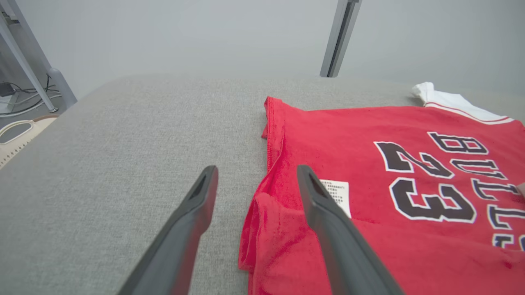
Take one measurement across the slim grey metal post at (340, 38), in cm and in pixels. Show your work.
Real size ≈ 6.6 cm
Endpoints: (329, 35), (348, 40)
Size in pixels = √((348 − 329)² + (40 − 35)²) = 20 px
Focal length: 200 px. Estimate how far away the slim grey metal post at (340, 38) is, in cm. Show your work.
Depth = focal length × real size ÷ size in pixels = 200 × 6.6 ÷ 20 = 66.0 cm
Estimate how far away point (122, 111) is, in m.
0.288
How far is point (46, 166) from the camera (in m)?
0.212
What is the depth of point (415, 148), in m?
0.230
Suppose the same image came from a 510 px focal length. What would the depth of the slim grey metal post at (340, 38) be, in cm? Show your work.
Depth = focal length × real size ÷ size in pixels = 510 × 6.6 ÷ 20 = 168.3 cm
